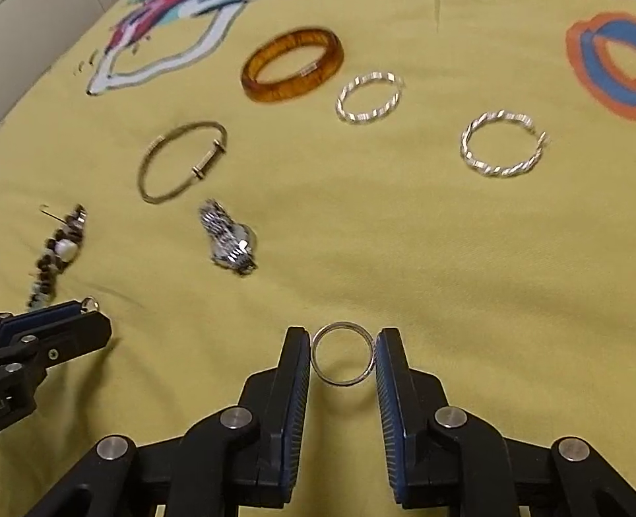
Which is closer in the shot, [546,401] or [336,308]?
[546,401]

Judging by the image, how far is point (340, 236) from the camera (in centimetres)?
17.4

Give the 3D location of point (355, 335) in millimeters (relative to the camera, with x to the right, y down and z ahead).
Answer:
(14, 29, 148)

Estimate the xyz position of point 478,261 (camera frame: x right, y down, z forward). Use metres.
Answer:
(0.061, 0.002, 0.146)

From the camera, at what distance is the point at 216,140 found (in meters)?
0.241

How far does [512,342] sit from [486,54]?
17.5 cm

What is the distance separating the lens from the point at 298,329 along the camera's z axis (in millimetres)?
119

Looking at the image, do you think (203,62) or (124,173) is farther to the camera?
(203,62)

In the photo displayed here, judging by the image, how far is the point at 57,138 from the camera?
0.370 metres

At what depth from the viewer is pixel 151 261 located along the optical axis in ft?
0.686

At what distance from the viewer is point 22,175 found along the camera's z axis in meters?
0.359

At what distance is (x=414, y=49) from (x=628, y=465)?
0.814 feet

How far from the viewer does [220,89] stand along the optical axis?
0.921ft

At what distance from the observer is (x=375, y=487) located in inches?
4.59

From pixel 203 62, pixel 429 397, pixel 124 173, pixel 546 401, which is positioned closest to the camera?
pixel 429 397

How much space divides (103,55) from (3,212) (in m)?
0.297

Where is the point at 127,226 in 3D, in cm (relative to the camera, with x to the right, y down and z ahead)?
(-11.9, -1.8, 23.3)

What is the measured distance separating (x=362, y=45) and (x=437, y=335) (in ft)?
0.671

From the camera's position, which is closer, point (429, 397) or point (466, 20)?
point (429, 397)

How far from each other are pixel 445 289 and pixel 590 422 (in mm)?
73

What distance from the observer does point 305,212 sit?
189mm

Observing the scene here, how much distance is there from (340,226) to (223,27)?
28.8cm

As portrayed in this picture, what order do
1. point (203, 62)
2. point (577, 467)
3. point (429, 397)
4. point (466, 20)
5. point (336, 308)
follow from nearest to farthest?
point (577, 467) < point (429, 397) < point (336, 308) < point (466, 20) < point (203, 62)
